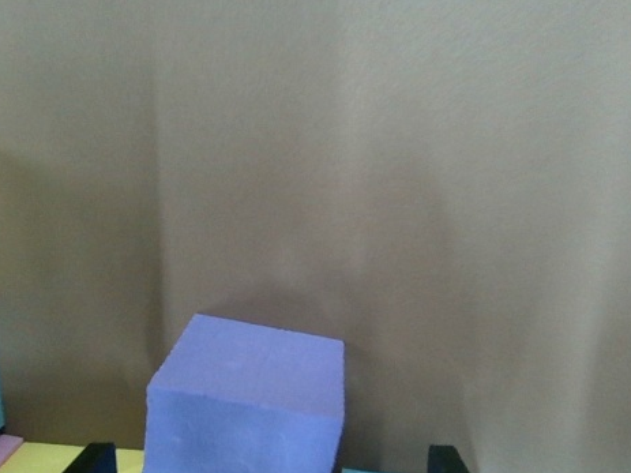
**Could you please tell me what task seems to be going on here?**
The robot seems to be handling or picking up a foam-like block.

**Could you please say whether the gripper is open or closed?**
The gripper appears to be open, as its two fingertips are spread well apart.

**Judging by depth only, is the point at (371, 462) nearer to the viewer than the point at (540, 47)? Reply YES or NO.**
NO

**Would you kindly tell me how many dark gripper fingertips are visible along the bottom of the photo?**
There are two dark fingertips visible along the bottom edge.

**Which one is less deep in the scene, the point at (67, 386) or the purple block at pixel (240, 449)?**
the purple block at pixel (240, 449)

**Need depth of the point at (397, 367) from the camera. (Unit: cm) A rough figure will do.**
21 centimeters

